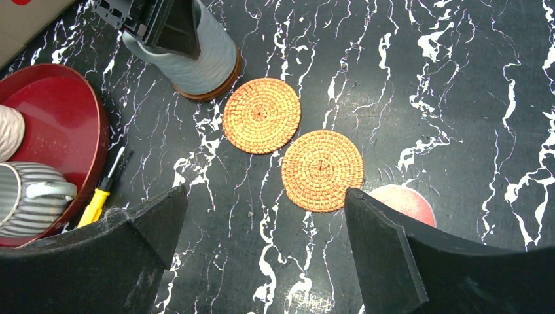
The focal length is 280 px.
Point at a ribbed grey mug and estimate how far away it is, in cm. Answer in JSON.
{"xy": [37, 192], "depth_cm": 34.1}
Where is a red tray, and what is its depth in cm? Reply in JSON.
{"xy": [47, 91], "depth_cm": 48.5}
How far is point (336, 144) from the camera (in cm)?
34.1
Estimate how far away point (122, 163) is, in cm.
41.4
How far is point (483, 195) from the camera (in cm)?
29.5
